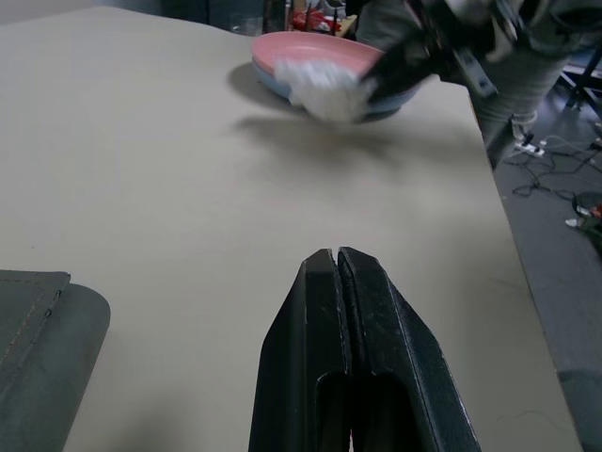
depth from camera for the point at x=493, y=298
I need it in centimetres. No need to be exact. roughly 21 centimetres
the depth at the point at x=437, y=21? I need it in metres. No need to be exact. roughly 0.25 metres
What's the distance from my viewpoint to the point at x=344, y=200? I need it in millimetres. roughly 261 millimetres
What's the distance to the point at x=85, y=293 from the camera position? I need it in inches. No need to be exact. roughly 6 inches
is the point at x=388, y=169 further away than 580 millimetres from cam no
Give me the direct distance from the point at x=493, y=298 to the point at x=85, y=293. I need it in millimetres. roughly 204 millimetres
